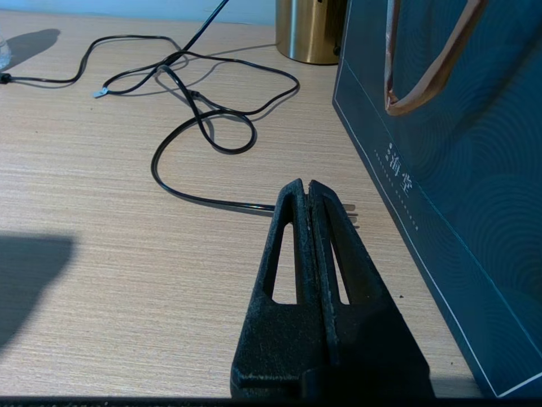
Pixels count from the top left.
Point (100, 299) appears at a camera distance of 10 in.
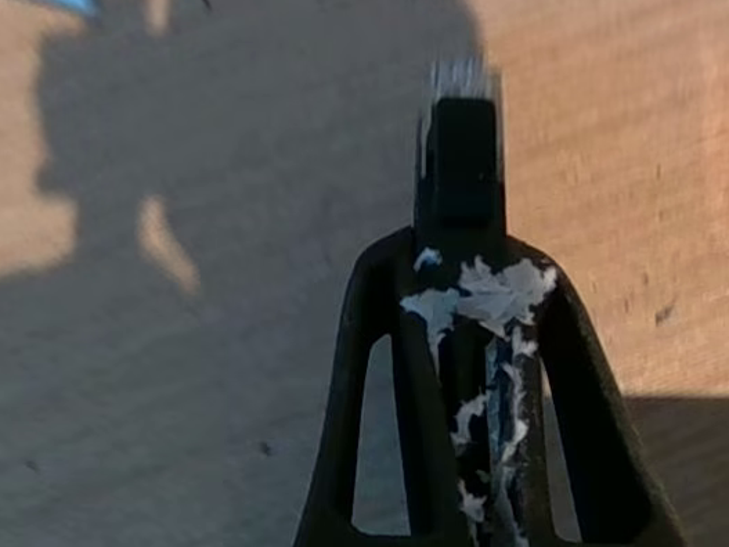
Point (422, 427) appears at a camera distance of 4 in.
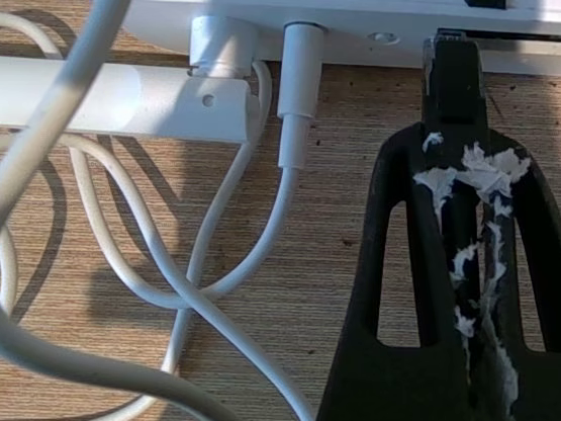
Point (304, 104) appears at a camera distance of 5 in.
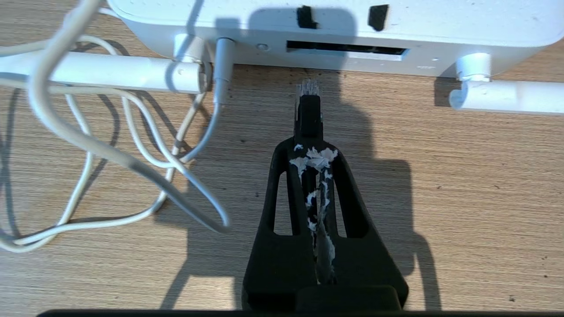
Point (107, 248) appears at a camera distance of 6 in.
